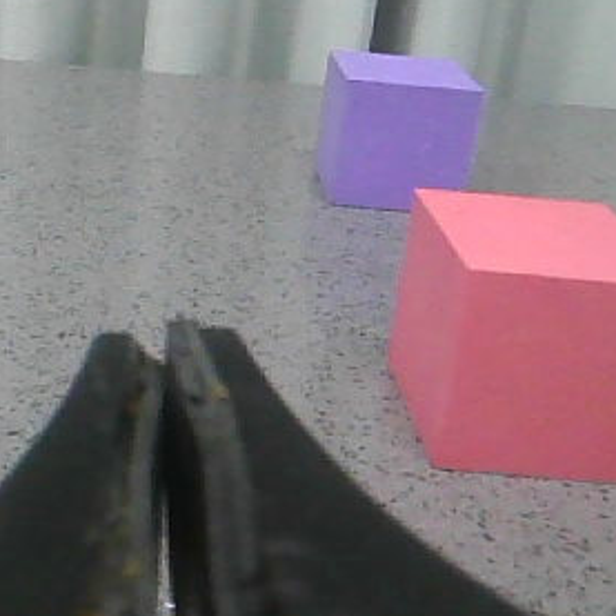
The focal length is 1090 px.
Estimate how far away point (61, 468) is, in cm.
8.9
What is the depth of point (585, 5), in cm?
72.5
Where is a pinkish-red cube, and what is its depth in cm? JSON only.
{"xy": [541, 314], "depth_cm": 28.6}
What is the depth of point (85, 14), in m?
0.73
